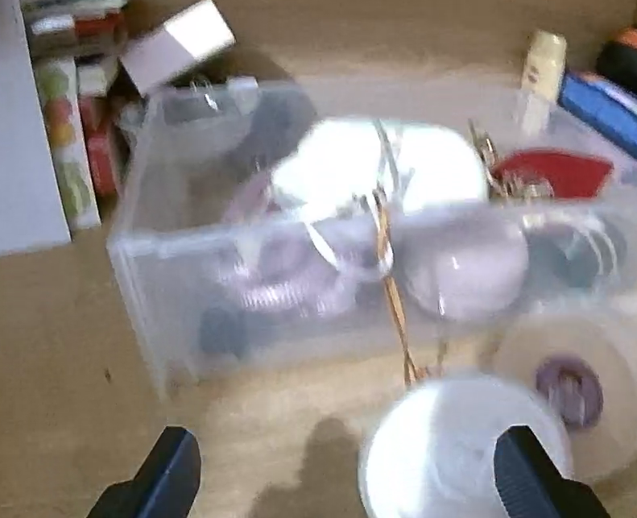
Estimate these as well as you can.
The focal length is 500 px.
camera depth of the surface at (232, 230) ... 158mm
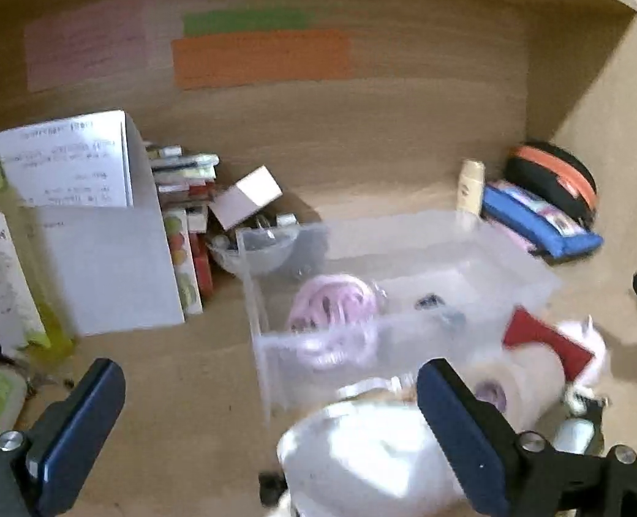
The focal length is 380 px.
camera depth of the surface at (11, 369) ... 254mm
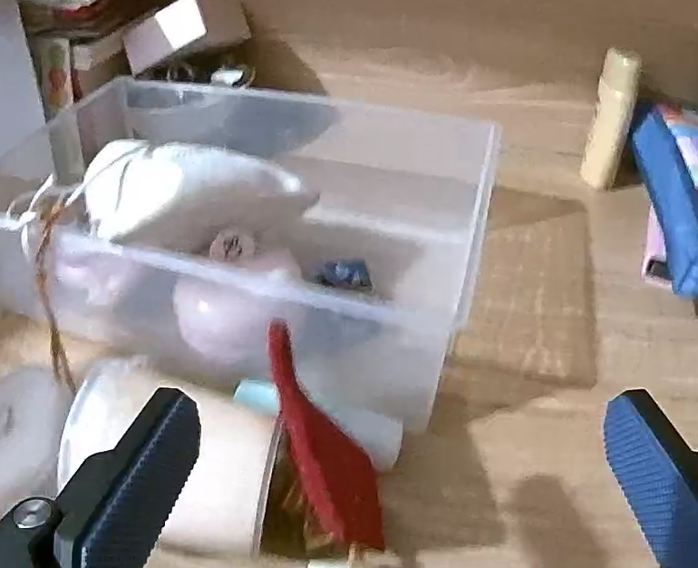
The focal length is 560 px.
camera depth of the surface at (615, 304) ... 290mm
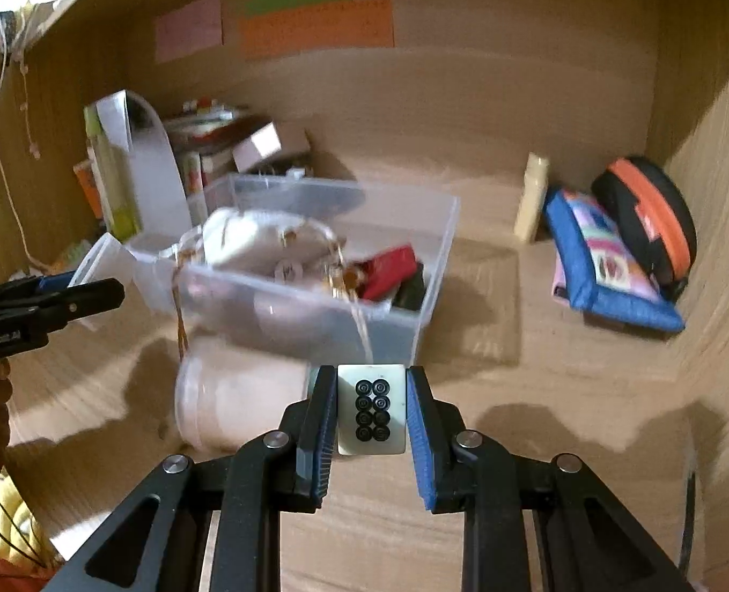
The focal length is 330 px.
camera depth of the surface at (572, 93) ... 266mm
